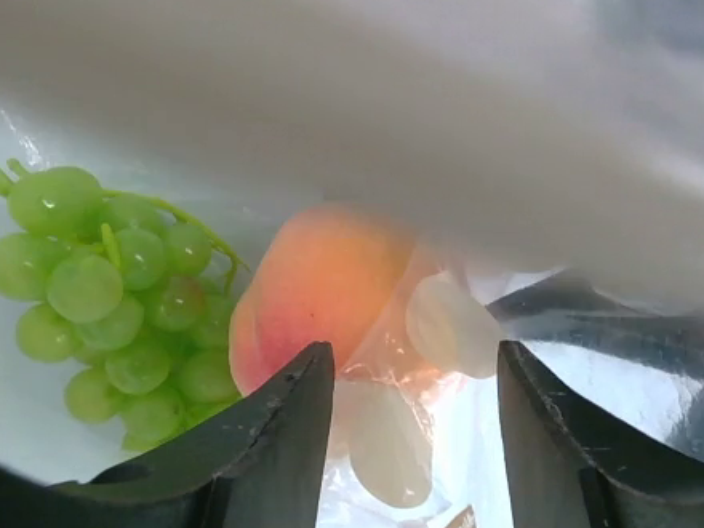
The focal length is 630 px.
How far is the zip-top bag at (672, 357) to the spot at (236, 77)?
Options: 23.1 centimeters | 14.1 centimeters
Answer:
23.1 centimeters
From the camera, how far is the zip-top bag at (672, 357)?
Options: 13.6 centimeters | 28.4 centimeters
Answer:
28.4 centimeters
Could you estimate how far the spot at (32, 108) is from the camera?
Options: 55.3 centimeters | 34.7 centimeters | 88.3 centimeters | 21.7 centimeters
Answer:
21.7 centimeters
Is the spot at (322, 26) less than 37 centimeters from the camera?
Options: Yes | No
Answer:
Yes
Camera-to-spot at (490, 218) range?
Options: 43.8 centimeters | 25.4 centimeters
Answer:
25.4 centimeters
Camera-to-spot at (532, 388) range?
Options: 2.5 centimeters | 21.7 centimeters | 10.5 centimeters | 5.1 centimeters
Answer:
10.5 centimeters
What distance is there between the spot at (532, 388) and the spot at (474, 154)?
Options: 70.6 centimeters | 33.7 centimeters | 7.6 centimeters | 16.0 centimeters
Answer:
16.0 centimeters
